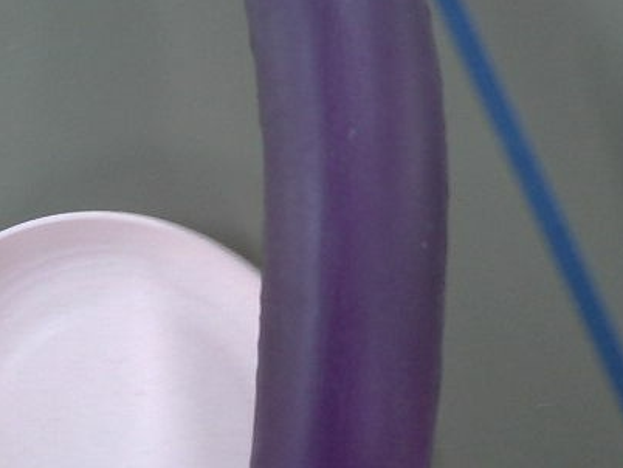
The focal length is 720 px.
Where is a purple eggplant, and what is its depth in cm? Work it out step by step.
Location: (338, 14)
Edge pixels: (266, 220), (445, 218)
Apparent size = sqrt((445 - 266)**2 + (220 - 218)**2) = 179 px
Actual size ~ 2.6 cm
Depth = focal length * actual size / apparent size = 720 * 2.6 / 179 = 10.5 cm
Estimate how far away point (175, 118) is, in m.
0.31
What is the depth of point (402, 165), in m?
0.10
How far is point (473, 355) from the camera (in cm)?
28.3
